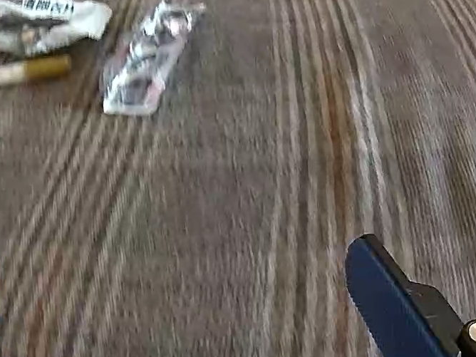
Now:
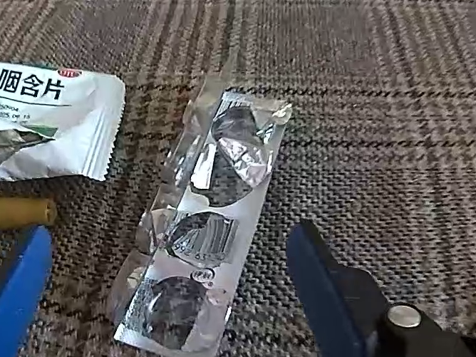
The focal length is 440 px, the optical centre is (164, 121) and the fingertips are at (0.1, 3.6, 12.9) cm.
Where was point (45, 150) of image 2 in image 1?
[68, 27]
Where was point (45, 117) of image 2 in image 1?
[66, 17]
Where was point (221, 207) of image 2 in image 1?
[162, 47]
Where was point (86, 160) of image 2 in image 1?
[90, 30]
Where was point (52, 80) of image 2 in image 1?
[68, 4]
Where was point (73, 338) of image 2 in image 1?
[80, 117]
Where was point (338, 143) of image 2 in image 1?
[234, 22]
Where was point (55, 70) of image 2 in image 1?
out of view
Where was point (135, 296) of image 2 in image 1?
[115, 90]
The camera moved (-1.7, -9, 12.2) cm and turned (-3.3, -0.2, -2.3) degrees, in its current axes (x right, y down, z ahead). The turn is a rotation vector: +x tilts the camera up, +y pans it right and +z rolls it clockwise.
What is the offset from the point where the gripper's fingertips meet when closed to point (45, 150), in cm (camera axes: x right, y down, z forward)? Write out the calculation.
In image 1: (68, 27)
Lens distortion: small
Without the rotation = (68, 27) rotated by (3.3, 0.2, 2.3) degrees = (73, -4)
Shift in y = -4 - 150 = -154 px
Pixels from centre = -4 - 121 = -125 px
Depth = (focal length × move down - pixels from centre × move ahead) / shift = (440 × (-9) - (-125) × 12.2) / (-154) = (-3960 - (-1525)) / (-154) = -2435 / (-154) = 15.8 cm
Right of the camera = (x - centre x) × depth / focal length = (45 - 164) × 15.8 / 440 = -4.3 cm
Down from the camera = (y - centre y) × depth / focal length = (150 - 121) × 15.8 / 440 = 1.0 cm
From the fingertips = (right, down, depth) - fingertips = (-4.3, 1.0, 15.8) - (0.1, 3.6, 12.9) = (-4.4, -2.6, 2.9) cm
Between the fingers? no
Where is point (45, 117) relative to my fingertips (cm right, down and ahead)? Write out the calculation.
In image 1: (66, 17)
Lens distortion: small
Without the rotation = (66, 17) rotated by (3.3, 0.2, 2.3) degrees = (71, -14)
Shift in y = -14 - 117 = -131 px
Pixels from centre = -14 - 121 = -135 px
Depth = (focal length × move down - pixels from centre × move ahead) / shift = (440 × (-9) - (-135) × 12.2) / (-131) = (-3960 - (-1647)) / (-131) = -2313 / (-131) = 17.7 cm
Right of the camera = (x - centre x) × depth / focal length = (45 - 164) × 17.7 / 440 = -4.8 cm
Down from the camera = (y - centre y) × depth / focal length = (117 - 121) × 17.7 / 440 = -0.2 cm
From the fingertips = (right, down, depth) - fingertips = (-4.8, -0.2, 17.7) - (0.1, 3.6, 12.9) = (-4.9, -3.8, 4.8) cm
Between the fingers? no
